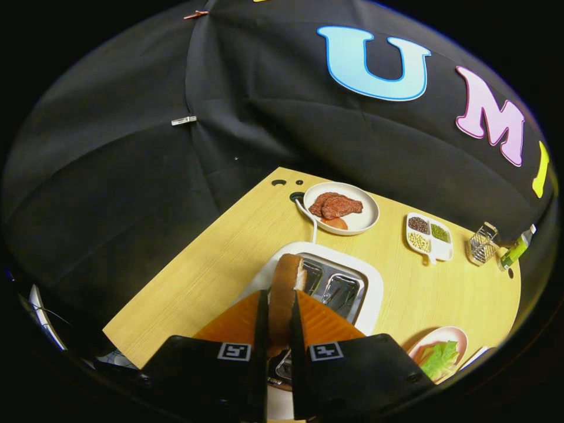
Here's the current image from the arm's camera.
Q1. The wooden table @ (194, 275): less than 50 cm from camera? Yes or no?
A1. yes

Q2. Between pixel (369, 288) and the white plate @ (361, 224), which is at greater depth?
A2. the white plate @ (361, 224)

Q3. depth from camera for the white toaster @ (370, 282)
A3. 15.8 cm

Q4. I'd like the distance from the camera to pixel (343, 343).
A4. 6.3 cm

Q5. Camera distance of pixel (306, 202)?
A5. 49.1 cm

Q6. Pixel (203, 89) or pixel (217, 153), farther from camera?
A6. pixel (217, 153)

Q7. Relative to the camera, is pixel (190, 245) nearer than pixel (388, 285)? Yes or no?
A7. no

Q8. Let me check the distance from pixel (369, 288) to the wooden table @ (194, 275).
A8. 31.7 cm

